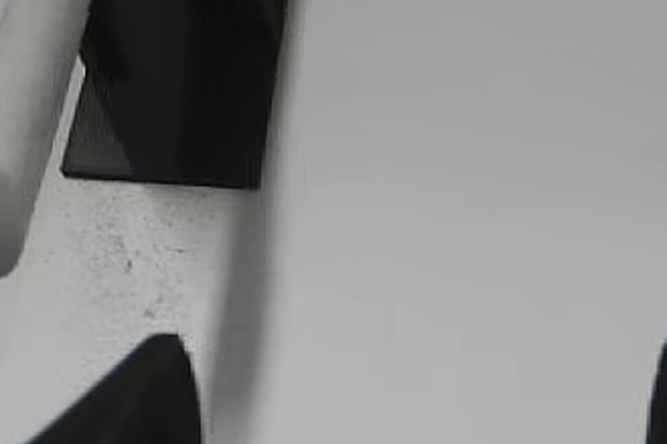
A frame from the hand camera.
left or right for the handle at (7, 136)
left
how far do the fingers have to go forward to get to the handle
4.9 inches
